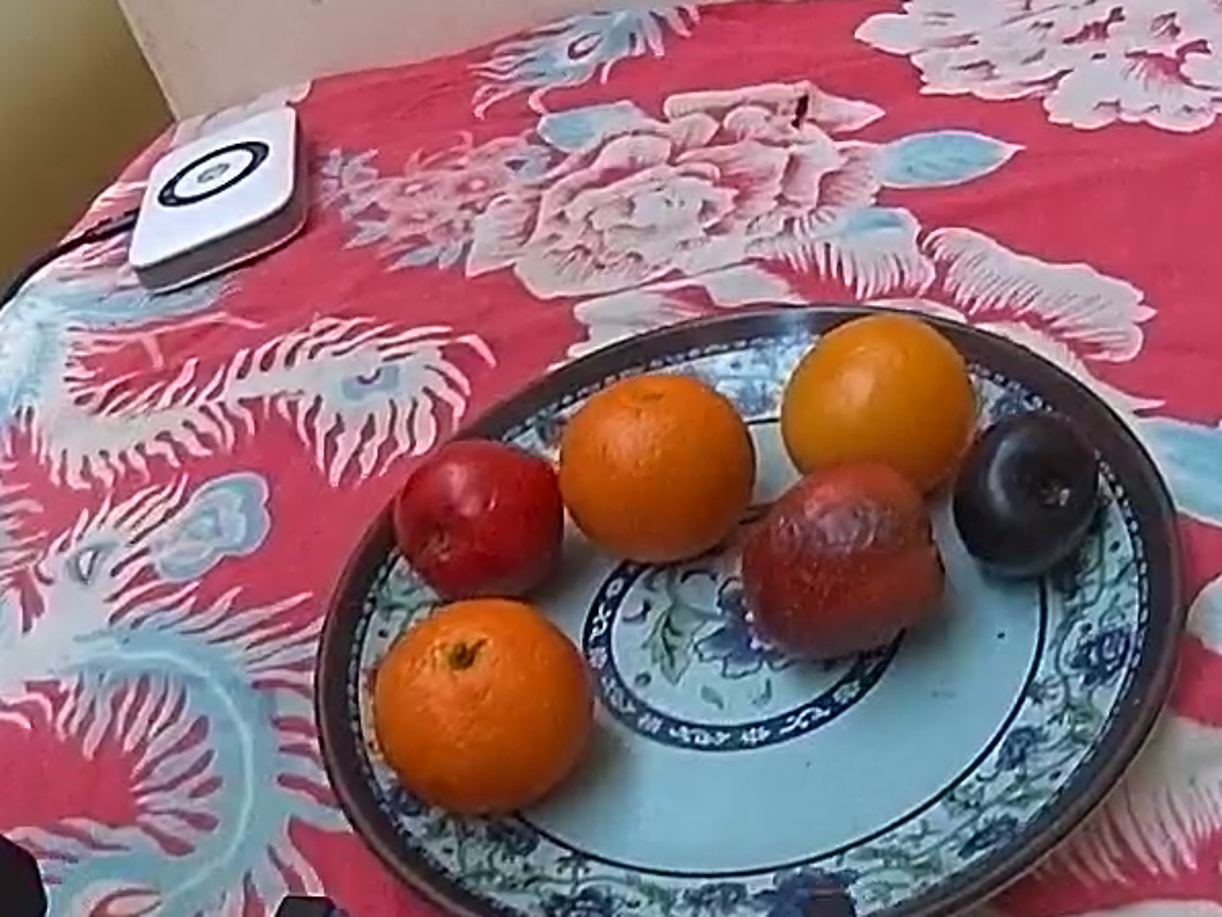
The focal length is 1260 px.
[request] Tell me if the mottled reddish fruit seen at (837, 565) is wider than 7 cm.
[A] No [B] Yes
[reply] A
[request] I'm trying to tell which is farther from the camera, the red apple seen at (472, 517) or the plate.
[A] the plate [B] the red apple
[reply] B
